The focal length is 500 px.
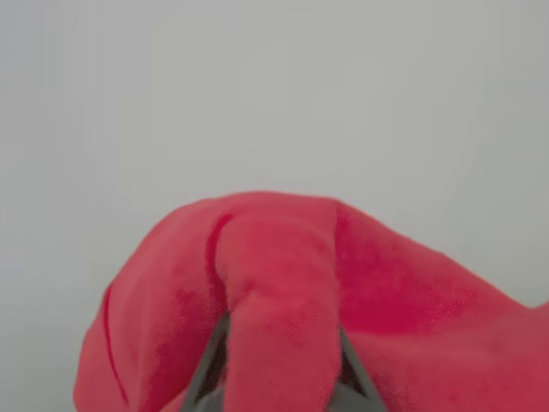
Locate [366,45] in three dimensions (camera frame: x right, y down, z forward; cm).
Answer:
(7.6, -13.0, 42.1)

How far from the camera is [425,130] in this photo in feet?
1.453

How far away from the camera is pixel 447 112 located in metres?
0.427

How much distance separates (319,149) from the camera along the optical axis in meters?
0.486

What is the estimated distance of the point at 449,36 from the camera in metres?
0.395

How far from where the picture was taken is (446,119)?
430 millimetres

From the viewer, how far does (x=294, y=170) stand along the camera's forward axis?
501 millimetres

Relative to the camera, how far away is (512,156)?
42.7cm

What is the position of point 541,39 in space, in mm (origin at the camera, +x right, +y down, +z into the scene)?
(196, -122, 372)

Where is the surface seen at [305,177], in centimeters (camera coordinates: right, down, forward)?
(3.0, -2.7, 50.0)

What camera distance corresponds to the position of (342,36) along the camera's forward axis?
1.392 feet

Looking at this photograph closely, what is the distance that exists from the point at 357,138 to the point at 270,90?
0.092m

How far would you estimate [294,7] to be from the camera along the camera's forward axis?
42.6cm
